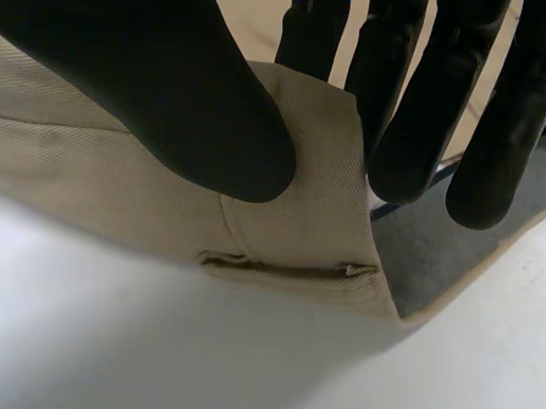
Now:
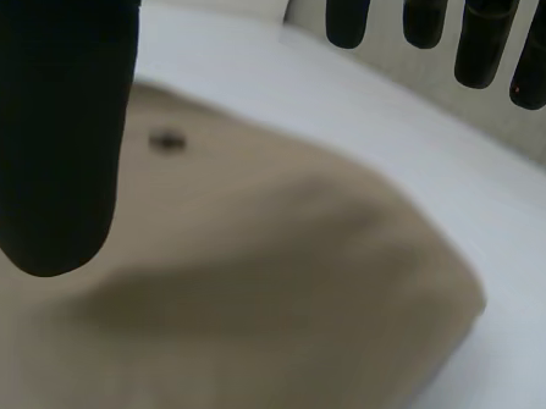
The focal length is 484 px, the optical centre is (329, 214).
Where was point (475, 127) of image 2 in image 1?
out of view
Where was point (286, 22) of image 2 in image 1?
out of view
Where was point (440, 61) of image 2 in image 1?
out of view
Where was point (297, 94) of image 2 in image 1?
out of view
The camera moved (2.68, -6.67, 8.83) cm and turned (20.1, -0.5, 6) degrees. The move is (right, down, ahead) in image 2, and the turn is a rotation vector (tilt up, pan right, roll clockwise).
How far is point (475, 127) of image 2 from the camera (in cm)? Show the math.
In image 1: out of view, so can't triangulate
Estimated depth ≈ 71.2 cm
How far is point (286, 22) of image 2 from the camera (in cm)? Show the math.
In image 1: out of view, so can't triangulate
Estimated depth ≈ 93.5 cm
